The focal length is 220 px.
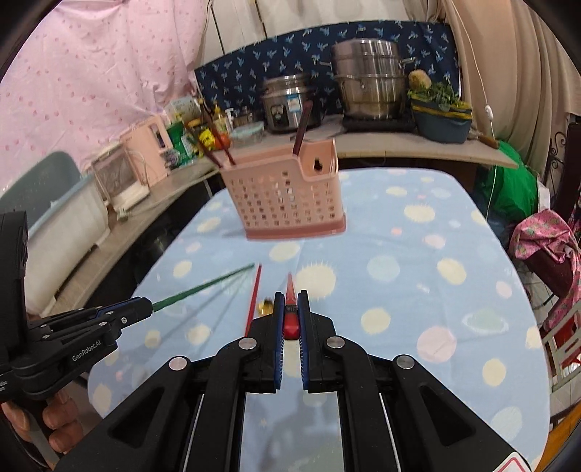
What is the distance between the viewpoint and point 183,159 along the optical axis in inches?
32.82

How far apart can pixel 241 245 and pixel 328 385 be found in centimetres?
36.7

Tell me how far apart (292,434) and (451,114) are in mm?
816

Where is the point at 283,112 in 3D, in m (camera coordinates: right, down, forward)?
(-0.034, -0.540, 0.811)

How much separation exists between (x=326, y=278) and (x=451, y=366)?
20.1 cm

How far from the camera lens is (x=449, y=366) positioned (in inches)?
6.54

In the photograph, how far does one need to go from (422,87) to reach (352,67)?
24.8 centimetres

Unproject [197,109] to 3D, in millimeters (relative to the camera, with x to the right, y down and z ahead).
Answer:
(-559, -801, 1076)

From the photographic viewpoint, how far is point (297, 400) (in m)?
0.19

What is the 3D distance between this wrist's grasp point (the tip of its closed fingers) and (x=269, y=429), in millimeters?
155

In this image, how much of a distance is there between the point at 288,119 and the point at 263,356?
0.94 metres

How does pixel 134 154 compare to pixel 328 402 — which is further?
pixel 134 154

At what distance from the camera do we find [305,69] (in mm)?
886

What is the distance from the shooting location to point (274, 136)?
0.91 m

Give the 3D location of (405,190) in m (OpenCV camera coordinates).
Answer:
(0.244, -0.116, 0.433)

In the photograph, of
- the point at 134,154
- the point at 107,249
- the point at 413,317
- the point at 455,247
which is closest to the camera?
the point at 413,317

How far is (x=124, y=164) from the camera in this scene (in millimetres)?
675

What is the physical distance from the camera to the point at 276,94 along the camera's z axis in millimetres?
774

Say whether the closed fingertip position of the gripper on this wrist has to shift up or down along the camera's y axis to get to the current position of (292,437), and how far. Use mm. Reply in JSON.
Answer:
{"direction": "down", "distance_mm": 149}

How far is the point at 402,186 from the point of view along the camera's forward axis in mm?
449

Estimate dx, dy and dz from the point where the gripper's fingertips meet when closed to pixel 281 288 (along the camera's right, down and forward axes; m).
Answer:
(-0.015, 0.025, 0.181)

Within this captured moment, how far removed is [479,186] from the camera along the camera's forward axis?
24.98 inches

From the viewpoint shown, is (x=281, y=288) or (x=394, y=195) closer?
(x=281, y=288)

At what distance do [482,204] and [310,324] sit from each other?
0.98 m

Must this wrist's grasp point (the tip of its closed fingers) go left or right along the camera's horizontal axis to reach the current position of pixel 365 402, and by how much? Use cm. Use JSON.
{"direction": "right", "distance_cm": 1.9}

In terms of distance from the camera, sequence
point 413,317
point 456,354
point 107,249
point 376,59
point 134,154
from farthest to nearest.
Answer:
point 134,154
point 376,59
point 107,249
point 413,317
point 456,354

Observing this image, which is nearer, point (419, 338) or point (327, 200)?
point (419, 338)
